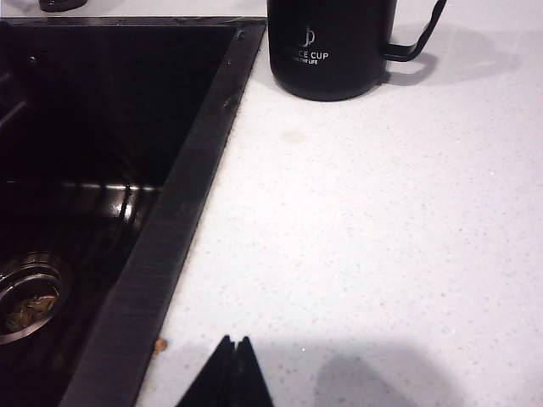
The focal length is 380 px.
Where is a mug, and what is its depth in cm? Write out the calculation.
Location: (331, 47)
Edge pixels: (270, 50), (421, 50)
Span in pixels = 421 - 270 = 151 px
Actual span ~ 10.0 cm
Depth = focal length * actual span / span in pixels = 380 * 10.0 / 151 = 25.2 cm
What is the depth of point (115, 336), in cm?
14.4
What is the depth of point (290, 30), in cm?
24.2
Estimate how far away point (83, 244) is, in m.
0.450
